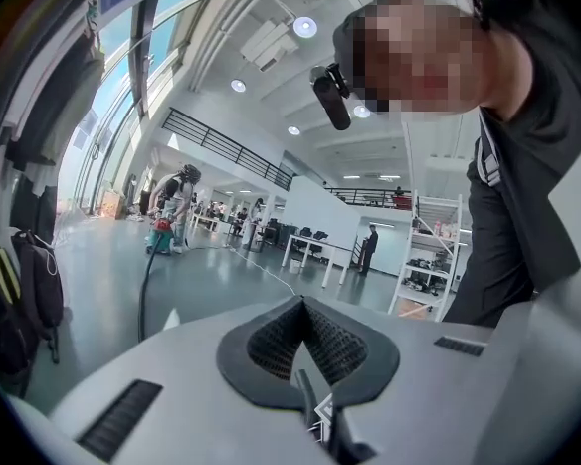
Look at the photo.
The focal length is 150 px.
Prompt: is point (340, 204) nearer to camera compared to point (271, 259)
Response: nope

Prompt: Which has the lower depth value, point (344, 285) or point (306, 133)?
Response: point (344, 285)

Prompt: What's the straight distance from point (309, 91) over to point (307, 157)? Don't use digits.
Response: three hundred eighty-four centimetres

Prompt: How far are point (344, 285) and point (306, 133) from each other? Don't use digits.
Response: seven hundred fifty-three centimetres

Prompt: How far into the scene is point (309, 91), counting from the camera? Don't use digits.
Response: four hundred thirty-seven centimetres

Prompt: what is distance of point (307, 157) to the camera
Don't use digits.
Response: eight hundred three centimetres

